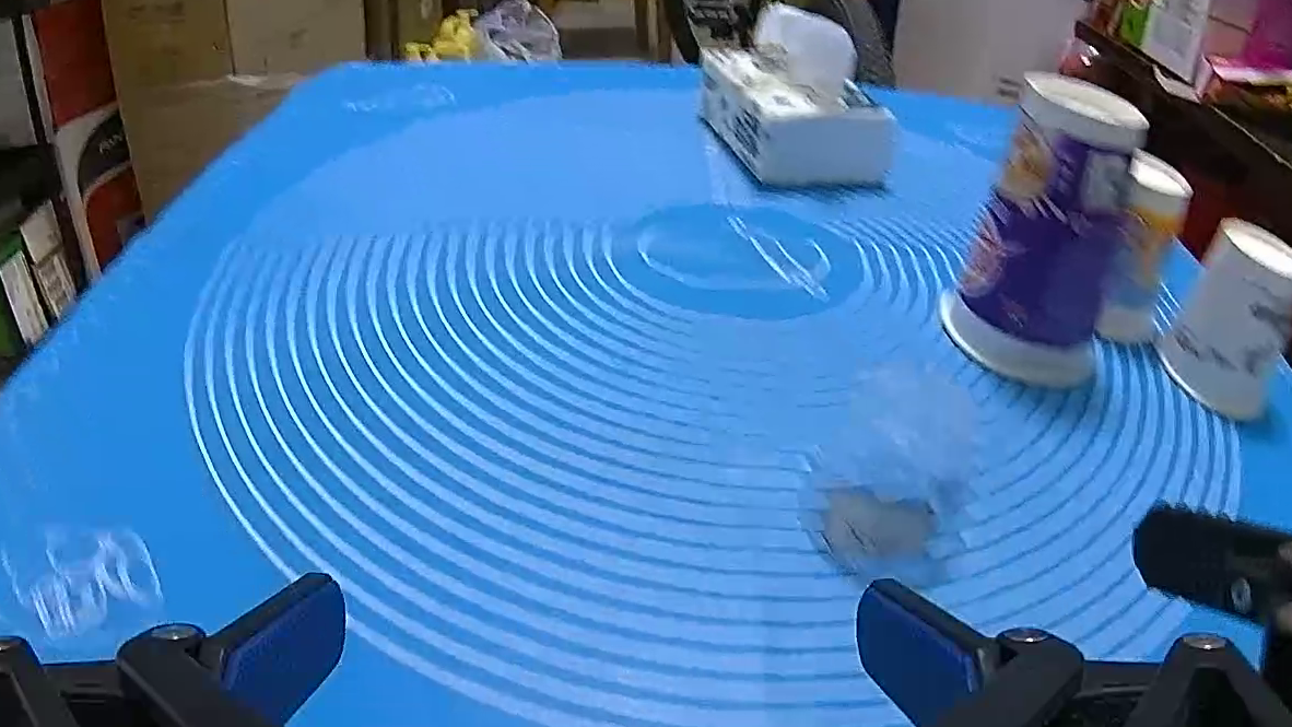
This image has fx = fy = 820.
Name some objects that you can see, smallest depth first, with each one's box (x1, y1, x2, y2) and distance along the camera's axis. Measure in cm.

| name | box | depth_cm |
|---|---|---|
| purple canister | [940, 73, 1148, 388] | 31.5 |
| white paper cup | [1095, 151, 1193, 344] | 31.8 |
| white tissue box | [701, 48, 896, 187] | 45.0 |
| cardboard box | [124, 75, 302, 221] | 101.0 |

